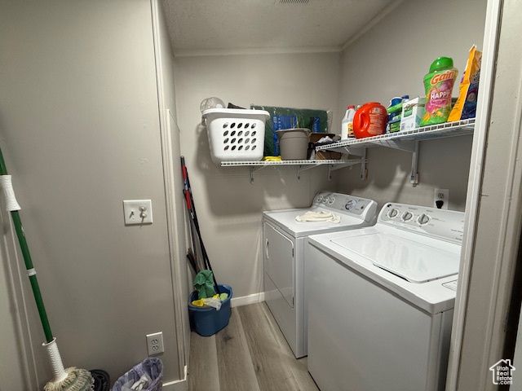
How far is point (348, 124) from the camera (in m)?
1.60
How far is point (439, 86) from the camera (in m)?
0.98
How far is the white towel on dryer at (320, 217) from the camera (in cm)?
169.3
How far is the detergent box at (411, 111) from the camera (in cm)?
109.3
